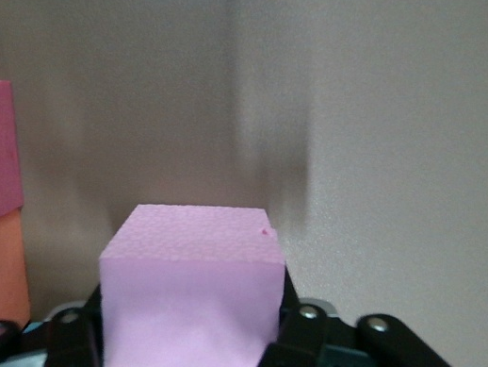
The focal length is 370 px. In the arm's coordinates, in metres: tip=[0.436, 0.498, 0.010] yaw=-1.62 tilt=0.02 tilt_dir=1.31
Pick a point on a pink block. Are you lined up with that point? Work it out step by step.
Pink block: pixel (192, 275)
Going straight down, the gripper lands at: (198, 274)
Gap right in the image ~ 0.003 m
Gap up in the image ~ 0.022 m
Image right, in the arm's axes = (cos(yaw), sin(yaw)) = (cos(-1.62), sin(-1.62)) = (-0.049, -0.999)
Image up, in the arm's axes = (-sin(yaw), cos(yaw)) = (0.999, -0.049)
Move = gap right * image right + gap up * image up = 0.003 * (-0.049, -0.999) + 0.022 * (0.999, -0.049) = (0.022, -0.004) m
Goal = tip + move = (0.436, 0.498) + (0.022, -0.004) = (0.458, 0.494) m
Length of the move = sqrt(0.022**2 + (-0.004)**2) = 0.022 m
Lined up (within 0.02 m)? 0.022 >= 0.02, so no
